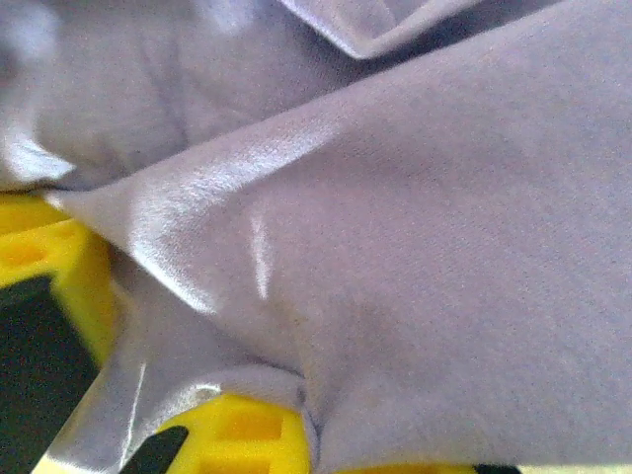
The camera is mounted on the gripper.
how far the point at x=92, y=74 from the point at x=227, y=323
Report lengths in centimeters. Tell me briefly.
distance from the point at x=92, y=74 to the point at x=227, y=323 is roughly 7.4 cm
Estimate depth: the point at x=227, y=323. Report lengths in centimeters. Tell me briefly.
From where the picture was taken, the point at x=227, y=323 is about 8.7 cm away.
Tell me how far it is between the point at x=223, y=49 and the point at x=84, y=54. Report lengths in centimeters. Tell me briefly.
The distance separating the point at x=223, y=49 and the point at x=84, y=54 is roughly 3.9 cm.
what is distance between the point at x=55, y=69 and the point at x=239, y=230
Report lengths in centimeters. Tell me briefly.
Taking depth into account, the point at x=55, y=69 and the point at x=239, y=230 are 7.0 cm apart.
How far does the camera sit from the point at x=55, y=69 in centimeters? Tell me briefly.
The point at x=55, y=69 has a depth from the camera of 10.1 cm.
